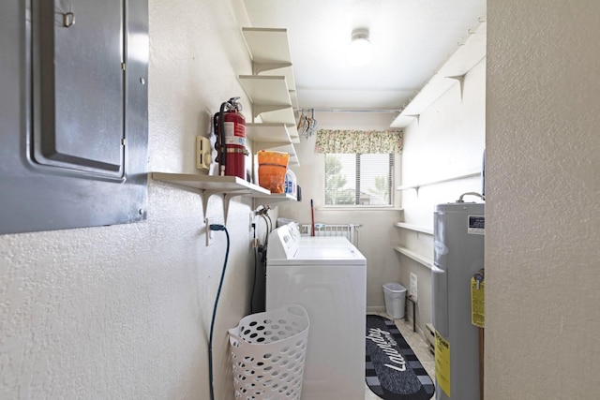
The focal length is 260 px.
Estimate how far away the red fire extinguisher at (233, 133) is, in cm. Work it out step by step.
Endpoints: (230, 97), (236, 177)
True span ≈ 31.5 cm
Apparent span = √((236 − 230)² + (177 − 97)²) = 80 px
Depth = focal length × true span ÷ apparent span = 260 × 31.5 ÷ 80 = 102.4 cm
